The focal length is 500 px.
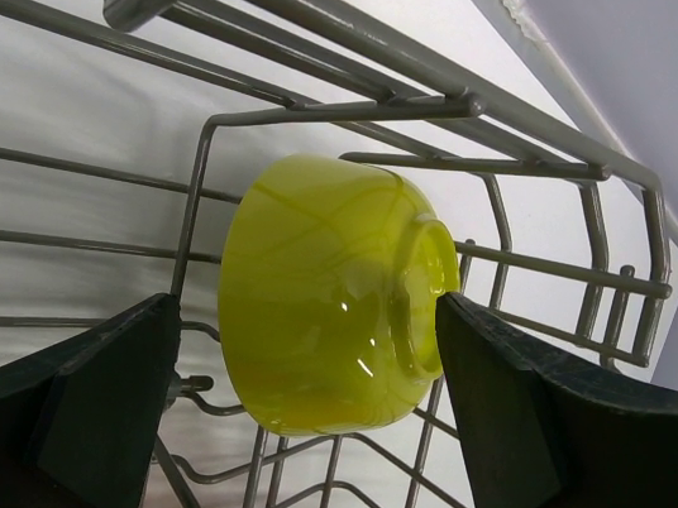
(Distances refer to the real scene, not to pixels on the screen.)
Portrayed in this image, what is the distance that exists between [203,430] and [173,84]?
0.567 ft

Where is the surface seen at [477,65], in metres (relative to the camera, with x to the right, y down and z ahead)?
(0.093, -0.127, 0.331)

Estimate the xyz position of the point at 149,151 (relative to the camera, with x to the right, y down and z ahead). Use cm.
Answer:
(-8.3, -4.5, 21.3)

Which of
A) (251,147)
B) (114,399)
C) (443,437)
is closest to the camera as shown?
(114,399)

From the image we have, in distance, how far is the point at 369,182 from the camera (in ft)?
0.56

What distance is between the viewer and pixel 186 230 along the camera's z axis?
22.6 centimetres

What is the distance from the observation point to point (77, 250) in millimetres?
202

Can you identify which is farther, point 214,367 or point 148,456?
point 214,367

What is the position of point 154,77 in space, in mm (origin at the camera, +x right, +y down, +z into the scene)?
(-79, -75, 208)

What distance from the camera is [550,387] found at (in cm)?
7.8

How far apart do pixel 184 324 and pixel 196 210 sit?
0.178ft

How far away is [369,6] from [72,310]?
0.21m

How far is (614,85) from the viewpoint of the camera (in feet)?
1.26

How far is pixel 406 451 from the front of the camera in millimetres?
365

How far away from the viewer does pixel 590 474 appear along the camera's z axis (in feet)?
0.21

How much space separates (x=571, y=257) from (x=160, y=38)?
0.40m

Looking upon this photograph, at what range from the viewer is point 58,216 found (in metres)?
0.20

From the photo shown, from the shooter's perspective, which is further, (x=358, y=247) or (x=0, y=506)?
(x=358, y=247)

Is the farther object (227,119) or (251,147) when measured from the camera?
(251,147)

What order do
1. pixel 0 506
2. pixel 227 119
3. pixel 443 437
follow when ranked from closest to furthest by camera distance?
pixel 0 506 → pixel 227 119 → pixel 443 437

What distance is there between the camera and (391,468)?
0.36 metres

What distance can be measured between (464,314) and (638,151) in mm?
450

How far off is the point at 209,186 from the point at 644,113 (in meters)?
0.37
